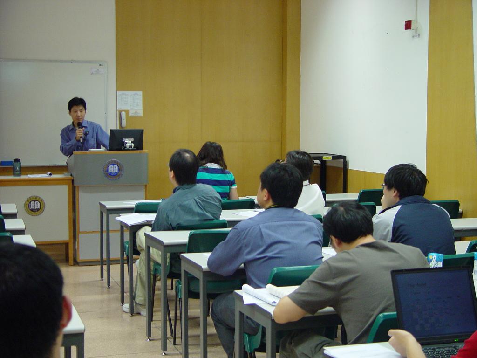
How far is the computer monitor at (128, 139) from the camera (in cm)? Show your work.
Endpoints: (109, 139), (143, 139)
Real size ≈ 37.4 cm
Apparent size = 143 - 109 = 34 px
Focal length ≈ 590 px
Distance = focal length * real size / apparent size = 590 * 37.4 / 34 = 649.0 cm
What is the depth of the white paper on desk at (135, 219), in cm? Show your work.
Endpoints: (115, 219), (155, 216)
Real size ≈ 30.4 cm
Apparent size = sqrt((155 - 115)^2 + (219 - 216)^2) = 40 px
Distance = focal length * real size / apparent size = 590 * 30.4 / 40 = 448.4 cm
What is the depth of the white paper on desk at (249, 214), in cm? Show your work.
Endpoints: (231, 214), (263, 210)
Real size ≈ 26.2 cm
Apparent size = sqrt((263 - 231)^2 + (214 - 210)^2) = 32 px
Distance = focal length * real size / apparent size = 590 * 26.2 / 32 = 483.1 cm
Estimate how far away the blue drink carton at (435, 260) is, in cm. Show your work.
Endpoints: (427, 259), (442, 259)
Real size ≈ 7.5 cm
Apparent size = 442 - 427 = 15 px
Distance = focal length * real size / apparent size = 590 * 7.5 / 15 = 295.0 cm
